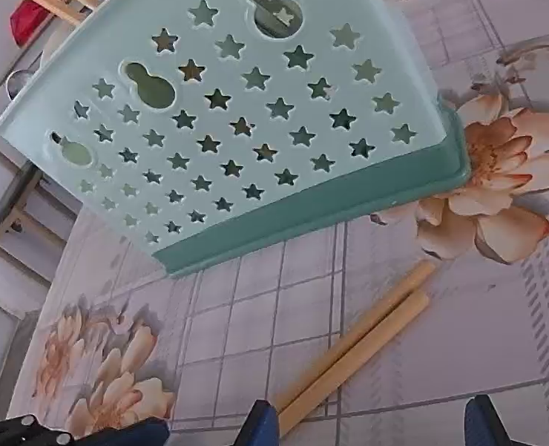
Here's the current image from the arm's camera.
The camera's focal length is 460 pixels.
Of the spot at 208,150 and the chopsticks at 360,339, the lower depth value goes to the chopsticks at 360,339.
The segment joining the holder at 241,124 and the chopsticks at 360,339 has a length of 9.8 centimetres.
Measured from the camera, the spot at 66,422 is 26.6 centimetres away.
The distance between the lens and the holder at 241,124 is 18.5 centimetres.
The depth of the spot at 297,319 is 19.5 centimetres.
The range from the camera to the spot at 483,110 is 20.8 centimetres.
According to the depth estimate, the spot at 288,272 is 21.6 centimetres from the camera.
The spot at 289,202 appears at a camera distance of 21.6 centimetres.
